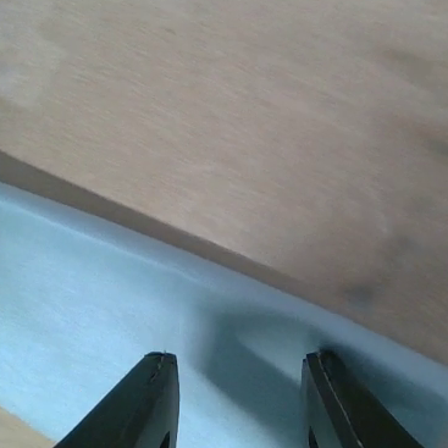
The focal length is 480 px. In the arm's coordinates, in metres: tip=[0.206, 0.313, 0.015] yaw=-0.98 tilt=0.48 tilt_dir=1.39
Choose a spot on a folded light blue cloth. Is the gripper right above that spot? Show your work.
Folded light blue cloth: at (79, 302)
Where the gripper would land: (251, 367)
Error right in the image ≈ -0.046 m
Error up in the image ≈ 0.009 m
Image right, in the arm's axes = (cos(yaw), sin(yaw)) = (cos(-0.98), sin(-0.98)) = (0.557, -0.830)
Image up, in the arm's axes = (-sin(yaw), cos(yaw)) = (0.830, 0.557)
Move = error right × image right + error up × image up = -0.046 × (0.557, -0.830) + 0.009 × (0.830, 0.557) = (-0.018, 0.043) m
Target = tip + move = (0.206, 0.313) + (-0.018, 0.043) = (0.188, 0.356) m
Distance to move = √((-0.018)² + 0.043²) = 0.047 m
Lined up (within 0.02 m)? 0.047 ≥ 0.02, so no
